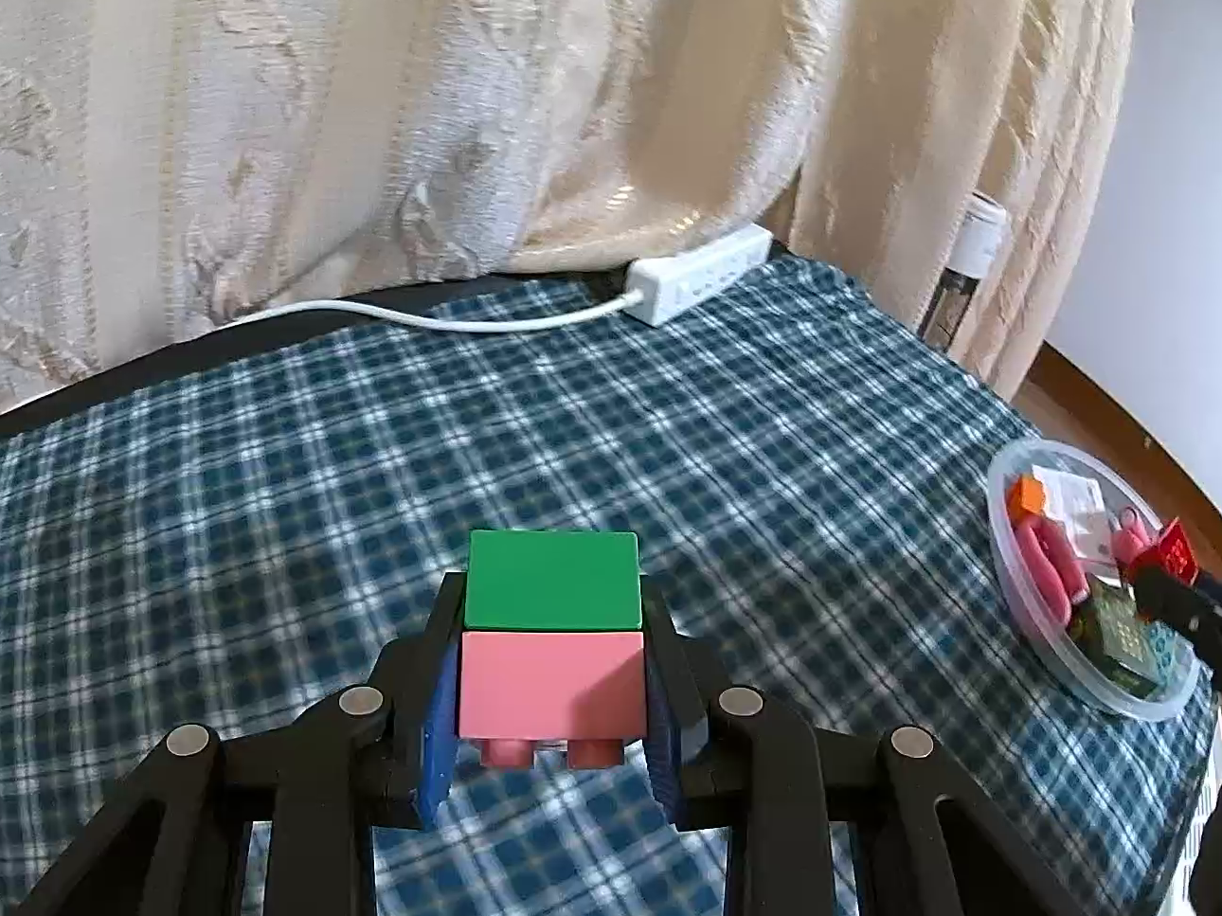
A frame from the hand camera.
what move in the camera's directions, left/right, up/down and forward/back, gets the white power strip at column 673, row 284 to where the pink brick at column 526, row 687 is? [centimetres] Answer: 9.6 centimeters left, then 15.3 centimeters down, then 32.0 centimeters back
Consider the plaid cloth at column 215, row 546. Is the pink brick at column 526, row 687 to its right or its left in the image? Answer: right
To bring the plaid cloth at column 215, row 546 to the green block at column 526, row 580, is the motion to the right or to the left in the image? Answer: right
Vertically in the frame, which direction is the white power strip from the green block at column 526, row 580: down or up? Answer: up
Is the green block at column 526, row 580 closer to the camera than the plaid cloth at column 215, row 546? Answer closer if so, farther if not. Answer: closer
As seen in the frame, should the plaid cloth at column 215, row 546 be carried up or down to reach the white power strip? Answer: up
